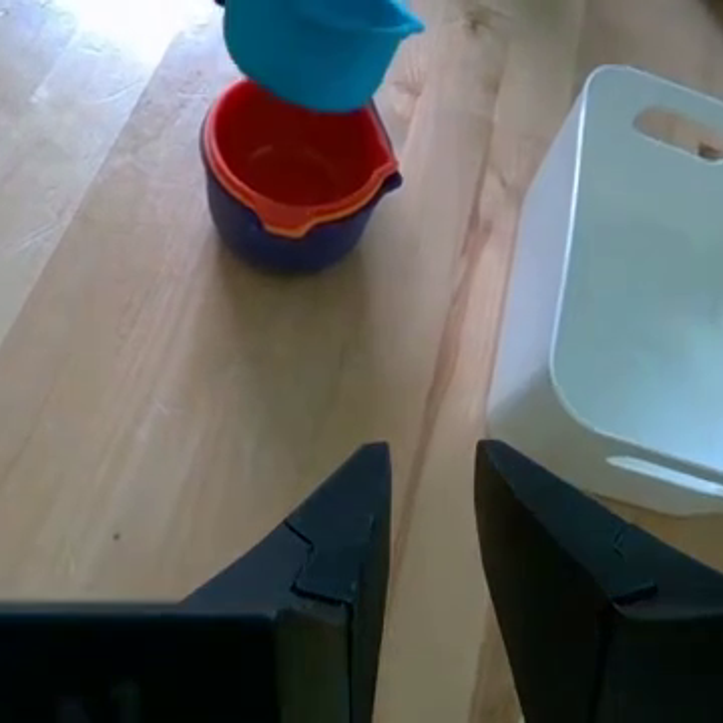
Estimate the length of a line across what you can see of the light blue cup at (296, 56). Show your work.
True size ≈ 6.0 cm
Endpoints: (231, 56), (392, 56)
Size in pixels = 392 - 231 = 161 px
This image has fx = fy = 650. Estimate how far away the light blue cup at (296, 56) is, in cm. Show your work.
Depth = focal length × true size / size in pixels = 650 × 6.0 / 161 = 24.2 cm
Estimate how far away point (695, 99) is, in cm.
32.4
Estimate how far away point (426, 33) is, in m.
0.410
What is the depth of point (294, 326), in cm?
31.3
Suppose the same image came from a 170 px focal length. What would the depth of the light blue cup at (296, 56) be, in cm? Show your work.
Depth = focal length × true size / size in pixels = 170 × 6.0 / 161 = 6.3 cm
